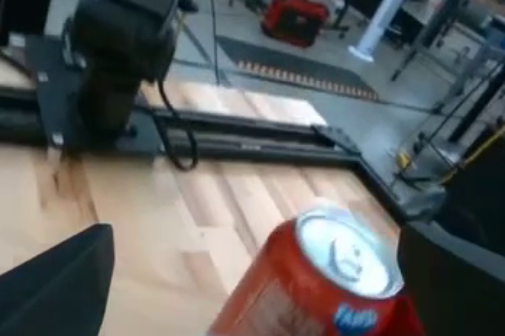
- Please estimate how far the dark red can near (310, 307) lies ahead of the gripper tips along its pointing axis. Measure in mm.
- 67 millimetres more.
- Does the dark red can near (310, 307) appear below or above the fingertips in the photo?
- In the photo, the dark red can near (310, 307) is below the fingertips.
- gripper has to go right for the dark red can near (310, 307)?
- yes
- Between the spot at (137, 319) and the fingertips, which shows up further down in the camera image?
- In the camera image, the spot at (137, 319) appears further down.
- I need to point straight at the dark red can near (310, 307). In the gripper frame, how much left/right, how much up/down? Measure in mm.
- The gripper should go 28 millimetres right and 72 millimetres down.
